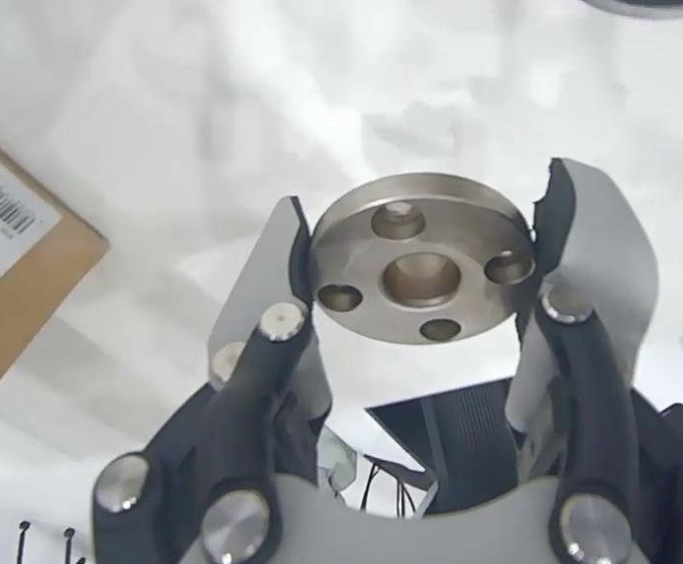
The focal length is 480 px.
<question>What's the range from the camera to the round metal flange at (421,272) in cm? Digits only.</question>
<answer>11.9</answer>
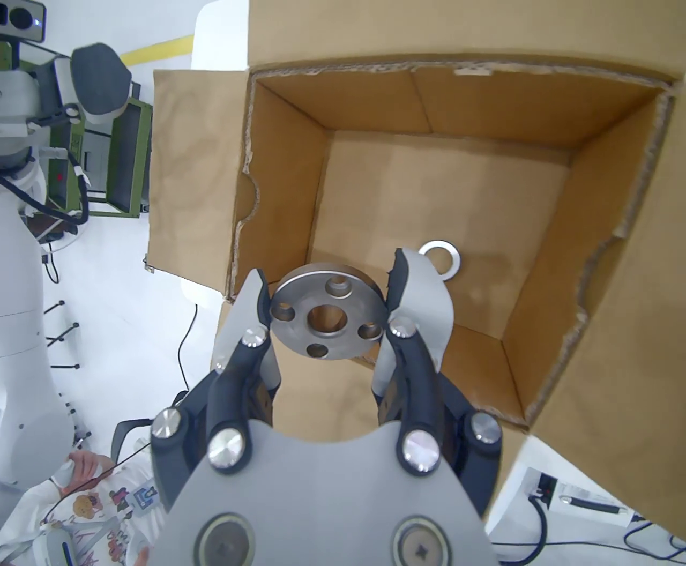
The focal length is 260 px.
<question>What's the range from the camera to the point at (337,406) in cm? Digits only.</question>
<answer>22.9</answer>
